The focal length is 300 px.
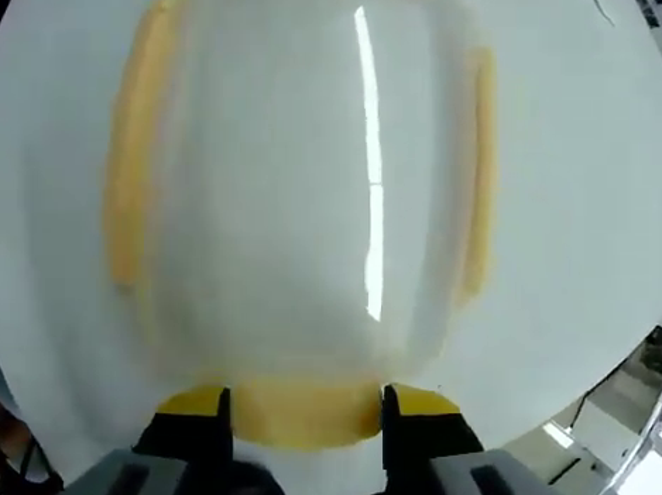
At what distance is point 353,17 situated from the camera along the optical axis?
4.07 inches

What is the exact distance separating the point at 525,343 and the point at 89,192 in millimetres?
245

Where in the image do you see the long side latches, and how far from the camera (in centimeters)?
(127, 158), 9.3 centimeters

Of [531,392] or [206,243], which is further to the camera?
[531,392]

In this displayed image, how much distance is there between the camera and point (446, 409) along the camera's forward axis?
0.082 metres

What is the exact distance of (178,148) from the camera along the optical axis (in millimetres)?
97

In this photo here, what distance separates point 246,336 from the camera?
0.370 feet

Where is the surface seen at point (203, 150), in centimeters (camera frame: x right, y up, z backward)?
(-4.7, 3.7, -10.0)

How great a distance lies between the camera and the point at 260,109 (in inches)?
4.01

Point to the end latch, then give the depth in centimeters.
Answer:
[308,415], 9.9 centimeters

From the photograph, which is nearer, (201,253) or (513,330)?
(201,253)

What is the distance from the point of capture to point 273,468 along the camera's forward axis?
12.6 centimetres

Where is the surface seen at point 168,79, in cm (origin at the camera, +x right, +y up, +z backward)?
(-6.3, 6.8, -9.2)

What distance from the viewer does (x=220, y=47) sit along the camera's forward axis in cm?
9.4

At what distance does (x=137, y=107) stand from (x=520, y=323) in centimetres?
22.2

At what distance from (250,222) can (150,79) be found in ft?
0.246

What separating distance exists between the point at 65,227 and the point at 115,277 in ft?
0.111

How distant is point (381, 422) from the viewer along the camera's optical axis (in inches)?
3.66

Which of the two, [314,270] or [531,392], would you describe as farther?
[531,392]
